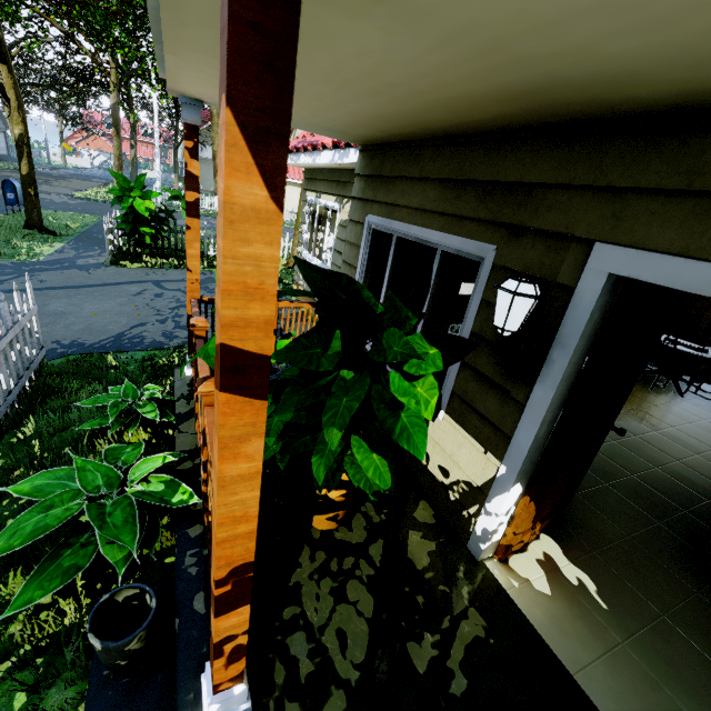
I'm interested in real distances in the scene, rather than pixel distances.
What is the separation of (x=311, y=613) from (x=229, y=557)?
121 cm

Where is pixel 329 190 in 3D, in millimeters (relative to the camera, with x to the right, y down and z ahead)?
(-532, -3363, 7246)

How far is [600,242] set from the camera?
1813 mm

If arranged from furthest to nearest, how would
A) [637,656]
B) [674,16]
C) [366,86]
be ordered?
[637,656], [366,86], [674,16]

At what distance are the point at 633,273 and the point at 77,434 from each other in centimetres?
478

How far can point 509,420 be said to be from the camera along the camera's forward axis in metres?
2.33

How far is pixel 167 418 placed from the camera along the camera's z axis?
371cm

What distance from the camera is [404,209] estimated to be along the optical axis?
3346mm

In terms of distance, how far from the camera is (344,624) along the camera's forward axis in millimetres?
2051

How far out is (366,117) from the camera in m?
2.64

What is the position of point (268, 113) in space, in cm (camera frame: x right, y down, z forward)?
(-17, -48, 71)

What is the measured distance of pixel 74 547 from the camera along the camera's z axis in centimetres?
224

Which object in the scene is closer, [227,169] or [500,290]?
[227,169]

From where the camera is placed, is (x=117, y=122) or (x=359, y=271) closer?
(x=359, y=271)

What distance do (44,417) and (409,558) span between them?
381 centimetres

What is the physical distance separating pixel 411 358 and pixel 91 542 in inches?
95.0

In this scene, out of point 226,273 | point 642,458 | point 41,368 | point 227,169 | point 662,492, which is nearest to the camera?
point 227,169

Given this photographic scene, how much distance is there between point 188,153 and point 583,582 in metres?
4.86

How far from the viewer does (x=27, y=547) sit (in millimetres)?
2578

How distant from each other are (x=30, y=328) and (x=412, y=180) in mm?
4748

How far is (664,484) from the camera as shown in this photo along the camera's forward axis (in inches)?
152

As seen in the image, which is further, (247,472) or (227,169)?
(247,472)

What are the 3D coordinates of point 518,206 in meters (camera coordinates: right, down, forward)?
(1.02, -0.94, 2.23)
